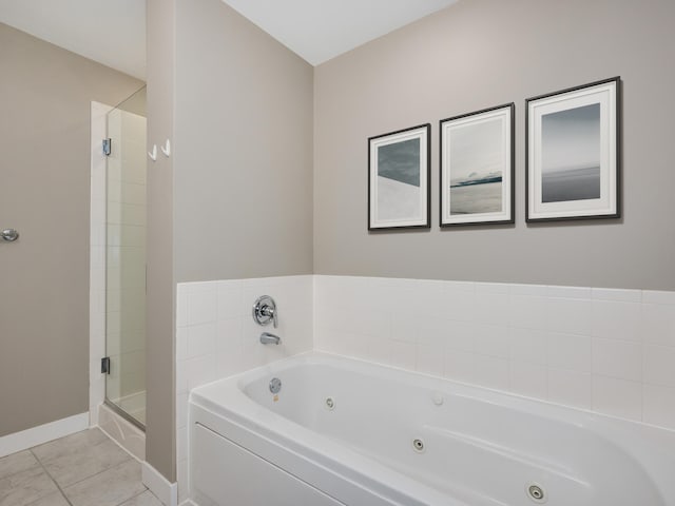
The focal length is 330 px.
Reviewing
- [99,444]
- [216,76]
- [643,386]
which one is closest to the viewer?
[643,386]

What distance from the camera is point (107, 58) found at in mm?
2307

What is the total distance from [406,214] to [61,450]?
8.10 feet

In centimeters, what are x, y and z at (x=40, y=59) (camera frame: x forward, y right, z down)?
(209, -186, -121)

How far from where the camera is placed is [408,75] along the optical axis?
193 centimetres

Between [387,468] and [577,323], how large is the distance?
1049 mm

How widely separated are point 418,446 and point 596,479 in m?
0.70

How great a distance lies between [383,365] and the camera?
2.01 metres

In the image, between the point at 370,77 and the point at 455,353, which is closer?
the point at 455,353

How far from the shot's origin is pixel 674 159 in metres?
1.26

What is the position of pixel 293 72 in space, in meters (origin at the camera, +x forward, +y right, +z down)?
(2.22, -0.29, -1.21)

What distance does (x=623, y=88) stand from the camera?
1350 mm

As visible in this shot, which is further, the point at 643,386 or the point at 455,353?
the point at 455,353

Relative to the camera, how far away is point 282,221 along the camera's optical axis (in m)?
2.12

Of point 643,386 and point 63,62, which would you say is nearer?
point 643,386

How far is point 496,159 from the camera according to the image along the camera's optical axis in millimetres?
1647

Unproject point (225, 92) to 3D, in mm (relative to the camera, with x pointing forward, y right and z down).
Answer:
(1782, -600, -860)

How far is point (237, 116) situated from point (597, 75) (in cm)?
170

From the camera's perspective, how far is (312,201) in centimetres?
236

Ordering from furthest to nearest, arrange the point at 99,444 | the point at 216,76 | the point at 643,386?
the point at 99,444, the point at 216,76, the point at 643,386

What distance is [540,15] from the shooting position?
5.00ft

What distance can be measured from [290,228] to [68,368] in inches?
67.9

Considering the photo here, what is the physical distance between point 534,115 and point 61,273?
287cm
